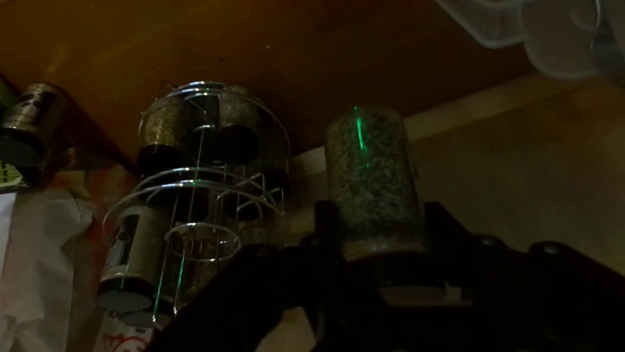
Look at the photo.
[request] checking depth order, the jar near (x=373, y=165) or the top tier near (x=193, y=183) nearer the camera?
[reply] jar
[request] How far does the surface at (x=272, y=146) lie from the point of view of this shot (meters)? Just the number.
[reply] 0.415
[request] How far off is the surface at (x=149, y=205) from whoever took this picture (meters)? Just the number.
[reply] 0.350
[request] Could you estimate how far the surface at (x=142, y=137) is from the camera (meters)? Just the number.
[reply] 0.389
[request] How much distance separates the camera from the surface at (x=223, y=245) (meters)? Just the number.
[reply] 0.383
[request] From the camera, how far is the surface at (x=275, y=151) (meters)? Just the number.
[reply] 0.413
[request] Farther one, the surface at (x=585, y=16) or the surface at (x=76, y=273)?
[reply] surface at (x=76, y=273)
